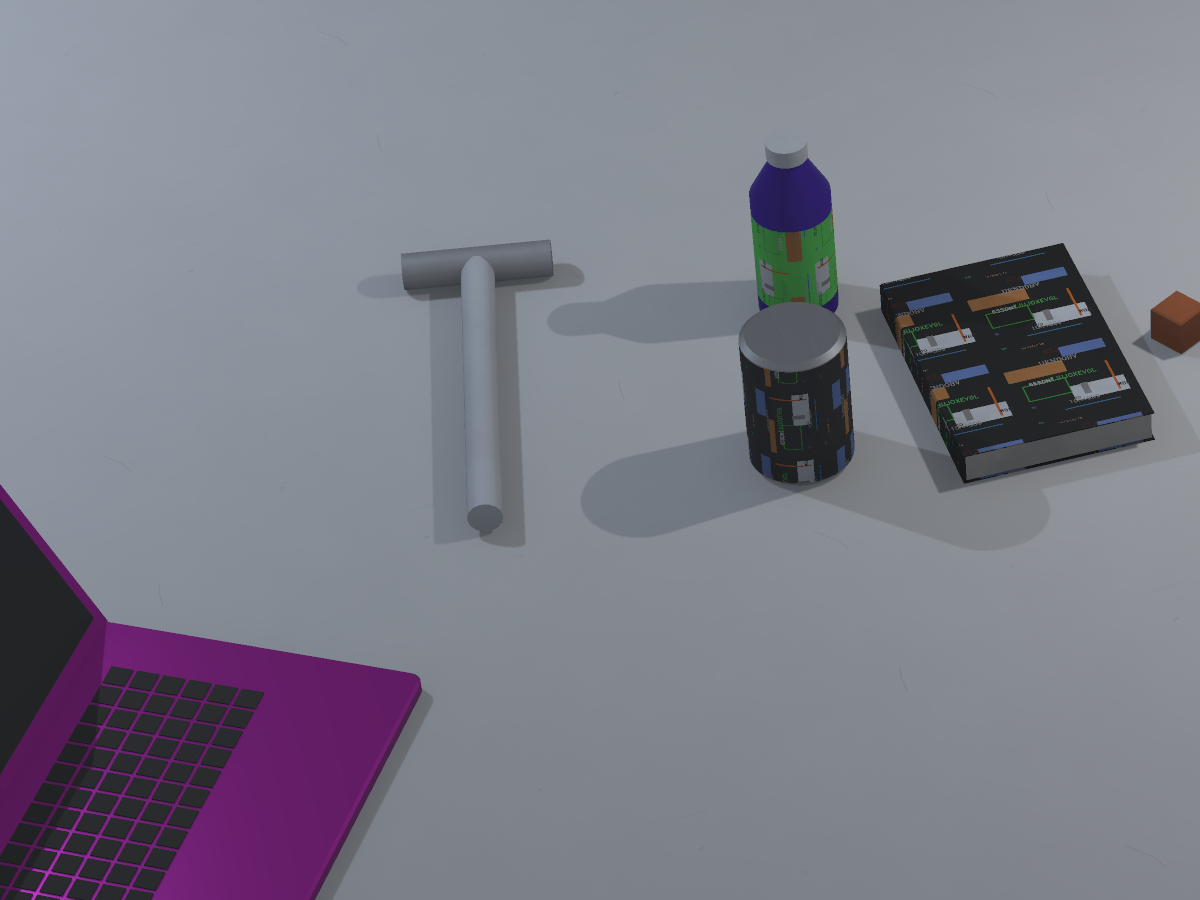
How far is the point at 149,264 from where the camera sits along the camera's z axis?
3.491 metres

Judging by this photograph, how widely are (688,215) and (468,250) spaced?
0.173m

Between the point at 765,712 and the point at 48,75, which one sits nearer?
the point at 765,712

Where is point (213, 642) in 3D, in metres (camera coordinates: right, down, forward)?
(-0.260, 0.130, 3.146)

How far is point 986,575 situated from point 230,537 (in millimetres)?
527

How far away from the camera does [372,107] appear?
11.867 feet

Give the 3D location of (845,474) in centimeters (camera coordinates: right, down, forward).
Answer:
(17.0, 1.7, 323.7)

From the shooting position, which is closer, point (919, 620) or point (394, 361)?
point (919, 620)

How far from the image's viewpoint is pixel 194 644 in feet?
10.322

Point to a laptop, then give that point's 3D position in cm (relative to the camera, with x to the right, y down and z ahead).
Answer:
[171, 749], at (-28.2, 19.7, 306.9)

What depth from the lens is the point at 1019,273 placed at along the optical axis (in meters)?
3.349

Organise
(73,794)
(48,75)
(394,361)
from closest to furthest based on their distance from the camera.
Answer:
(73,794) → (394,361) → (48,75)

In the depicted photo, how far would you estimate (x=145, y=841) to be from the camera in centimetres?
300.5

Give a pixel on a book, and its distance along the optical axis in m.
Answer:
[1016, 363], 3.273 m

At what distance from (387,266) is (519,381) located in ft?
0.578

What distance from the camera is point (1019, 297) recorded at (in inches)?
131.04

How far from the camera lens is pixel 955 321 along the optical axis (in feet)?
10.874

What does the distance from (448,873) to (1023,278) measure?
67.0 cm

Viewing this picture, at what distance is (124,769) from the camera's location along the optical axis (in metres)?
3.058
